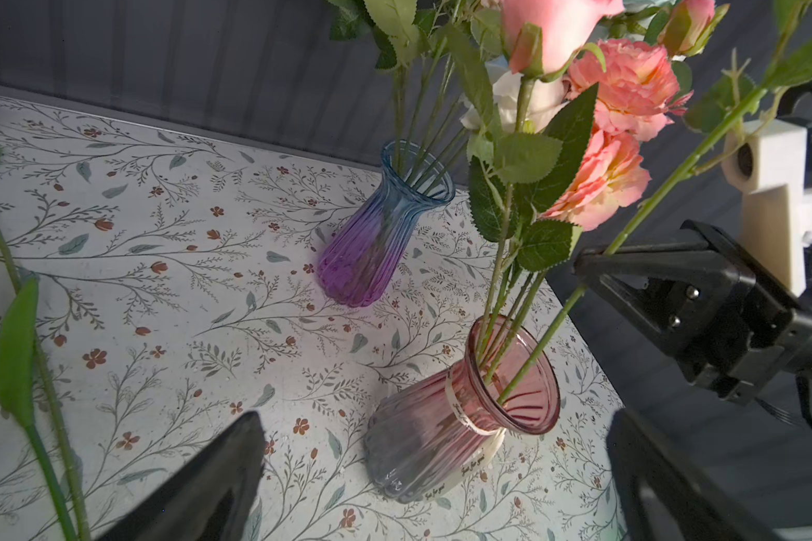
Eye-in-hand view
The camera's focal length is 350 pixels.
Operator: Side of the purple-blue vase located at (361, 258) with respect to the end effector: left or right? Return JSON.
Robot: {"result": "left"}
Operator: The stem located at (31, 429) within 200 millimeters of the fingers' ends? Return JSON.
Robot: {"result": false}
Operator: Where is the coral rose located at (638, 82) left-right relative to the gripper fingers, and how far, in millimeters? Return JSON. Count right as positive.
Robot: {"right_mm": 128}
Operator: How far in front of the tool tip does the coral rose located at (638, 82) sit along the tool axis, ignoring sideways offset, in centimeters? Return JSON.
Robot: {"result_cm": 16.9}
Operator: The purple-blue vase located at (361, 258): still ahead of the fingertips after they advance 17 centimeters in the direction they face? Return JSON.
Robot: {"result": true}
